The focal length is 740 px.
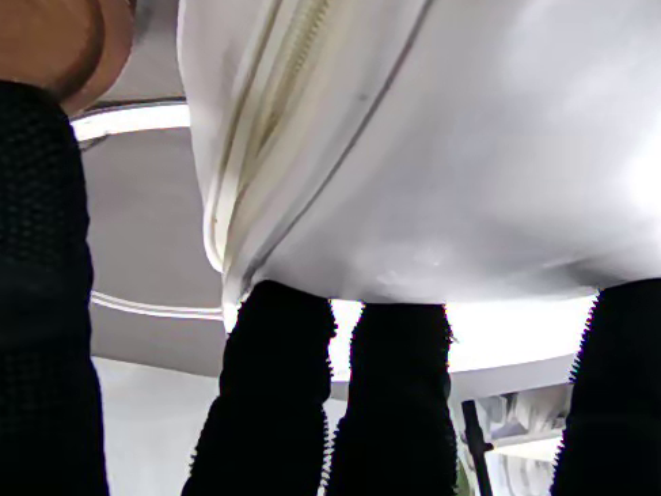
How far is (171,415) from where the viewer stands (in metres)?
0.60

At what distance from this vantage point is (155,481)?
22.31 inches

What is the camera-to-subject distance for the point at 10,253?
6.8 centimetres

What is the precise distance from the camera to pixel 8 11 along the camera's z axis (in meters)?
0.18

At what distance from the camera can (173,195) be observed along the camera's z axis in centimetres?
29.4

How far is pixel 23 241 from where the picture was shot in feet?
0.22

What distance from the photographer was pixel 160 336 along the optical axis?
0.49 m

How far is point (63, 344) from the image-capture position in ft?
0.25

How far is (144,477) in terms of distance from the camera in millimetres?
554
